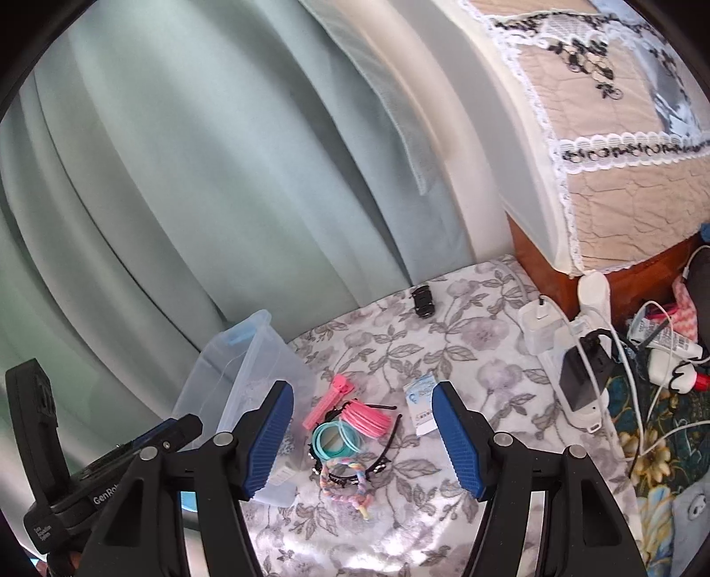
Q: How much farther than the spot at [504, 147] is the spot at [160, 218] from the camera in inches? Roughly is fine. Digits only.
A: 5
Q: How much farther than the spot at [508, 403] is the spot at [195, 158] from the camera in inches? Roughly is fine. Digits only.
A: 2
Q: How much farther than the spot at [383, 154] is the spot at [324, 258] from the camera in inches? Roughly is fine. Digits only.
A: 6
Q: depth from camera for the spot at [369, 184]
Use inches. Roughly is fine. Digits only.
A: 15
